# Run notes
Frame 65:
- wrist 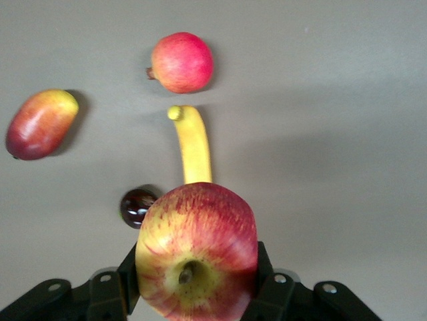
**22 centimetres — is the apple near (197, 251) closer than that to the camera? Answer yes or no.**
Yes.

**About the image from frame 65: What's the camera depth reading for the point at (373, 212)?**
~41.6 centimetres.

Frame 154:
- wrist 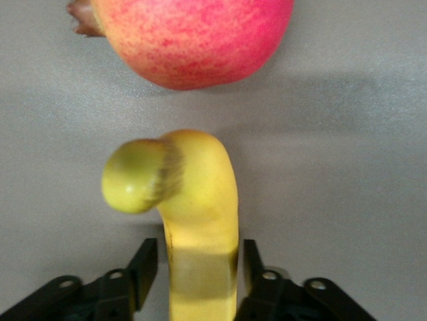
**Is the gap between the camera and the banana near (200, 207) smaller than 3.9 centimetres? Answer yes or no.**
No.

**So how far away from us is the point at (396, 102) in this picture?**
~14.3 centimetres.

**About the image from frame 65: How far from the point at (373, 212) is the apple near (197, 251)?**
~39.8 centimetres.

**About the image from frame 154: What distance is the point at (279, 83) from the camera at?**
~14.3 centimetres.

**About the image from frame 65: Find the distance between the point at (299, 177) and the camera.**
~40.6 centimetres.

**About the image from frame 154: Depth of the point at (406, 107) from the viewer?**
~14.4 centimetres.

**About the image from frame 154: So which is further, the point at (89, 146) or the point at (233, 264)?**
The point at (89, 146).

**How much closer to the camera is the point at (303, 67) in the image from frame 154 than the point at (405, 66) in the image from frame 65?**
22.5 centimetres.

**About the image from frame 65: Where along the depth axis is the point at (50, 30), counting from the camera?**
~36.4 centimetres.

